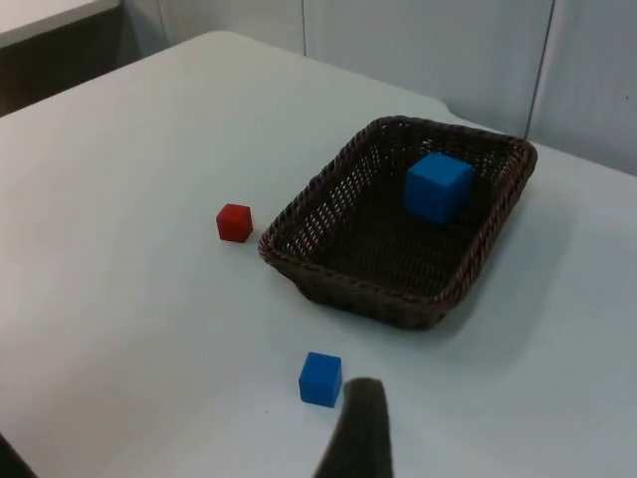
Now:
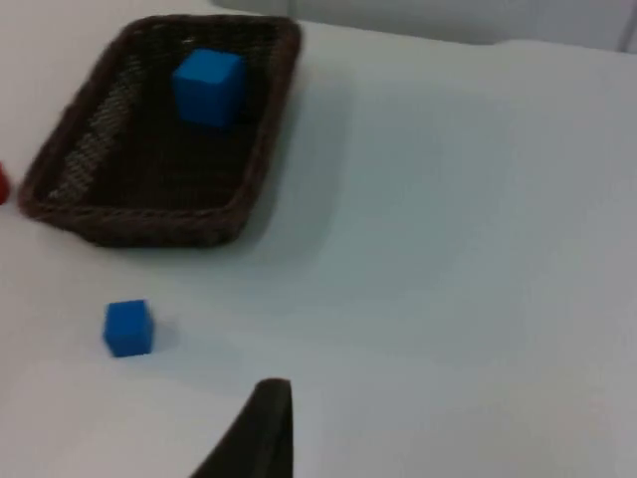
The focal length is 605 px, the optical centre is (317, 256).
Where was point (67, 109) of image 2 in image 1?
[314, 179]
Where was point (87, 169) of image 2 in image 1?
[316, 232]
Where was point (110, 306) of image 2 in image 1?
[311, 355]
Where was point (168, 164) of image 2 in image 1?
[383, 245]
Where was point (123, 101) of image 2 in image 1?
[359, 182]
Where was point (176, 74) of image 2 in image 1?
[411, 170]
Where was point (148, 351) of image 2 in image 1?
[333, 405]
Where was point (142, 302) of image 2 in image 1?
[339, 360]
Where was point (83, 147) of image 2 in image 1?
[318, 213]
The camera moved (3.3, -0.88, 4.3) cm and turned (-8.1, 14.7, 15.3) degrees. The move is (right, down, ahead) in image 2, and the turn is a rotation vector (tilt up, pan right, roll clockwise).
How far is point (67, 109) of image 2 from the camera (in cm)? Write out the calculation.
Same point in image 1: (314, 179)
Lens distortion: small
With the camera's turn undone = (314, 179) rotated by (8.1, -14.7, -15.3) degrees = (120, 111)
Parallax in x = 120 − 67 = 53 px
Pixels from centre = 120 − 317 = -197 px
Depth = (focal length × move right − pixels from centre × move ahead) / parallax = (605 × 3.3 − (-197) × 4.3) / 53 = (1996.5 − (-847.1)) / 53 = 2843.6 / 53 = 53.7 cm
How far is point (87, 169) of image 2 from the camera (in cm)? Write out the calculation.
Same point in image 1: (316, 232)
Lens distortion: small
With the camera's turn undone = (316, 232) rotated by (8.1, -14.7, -15.3) degrees = (139, 166)
Parallax in x = 139 − 87 = 52 px
Pixels from centre = 139 − 317 = -178 px
Depth = (focal length × move right − pixels from centre × move ahead) / parallax = (605 × 3.3 − (-178) × 4.3) / 52 = (1996.5 − (-765.4)) / 52 = 2761.9 / 52 = 53.1 cm
